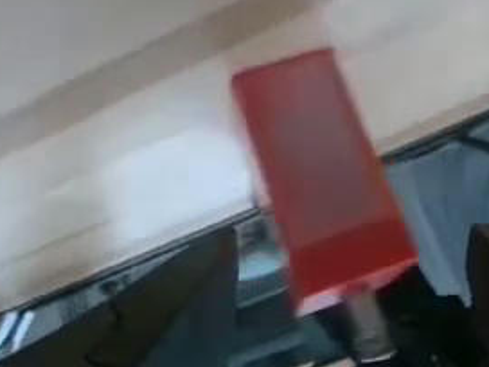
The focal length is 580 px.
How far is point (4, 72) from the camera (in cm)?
10.9
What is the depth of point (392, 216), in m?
0.130
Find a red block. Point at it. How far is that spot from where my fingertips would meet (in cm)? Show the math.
Where the fingertips would meet: pixel (361, 251), depth ≈ 11.0 cm
Red block: pixel (346, 240), depth ≈ 12.6 cm
Forward = object depth - fingertip depth = 12.6 - 11.0 = 1.6 cm
Right of the fingertips ≈ -0.2 cm
Down from the fingertips ≈ 0.0 cm
Straight-line distance = √(forward² + right² + down²) = √(1.6² + (-0.2)² + 0.0²) = 1.6 cm
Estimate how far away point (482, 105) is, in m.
0.233
